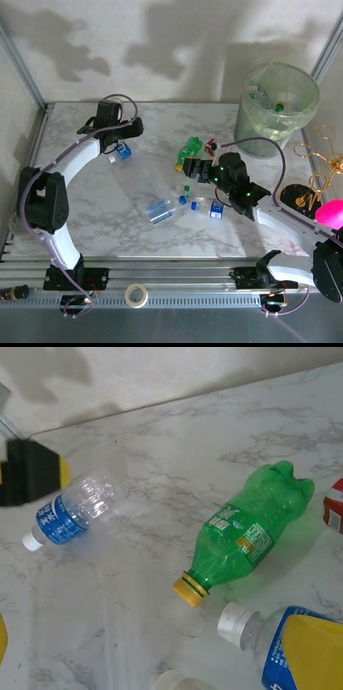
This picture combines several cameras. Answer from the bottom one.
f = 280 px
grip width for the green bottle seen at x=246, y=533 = 2.4in
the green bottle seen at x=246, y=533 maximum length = 5.9in
